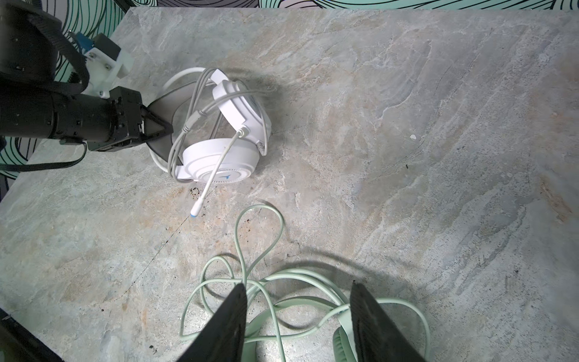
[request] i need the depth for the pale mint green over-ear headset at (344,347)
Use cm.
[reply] 18.4
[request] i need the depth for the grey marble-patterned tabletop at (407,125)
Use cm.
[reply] 31.5
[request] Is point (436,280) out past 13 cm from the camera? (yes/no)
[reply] yes
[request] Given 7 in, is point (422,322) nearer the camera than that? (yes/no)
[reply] no
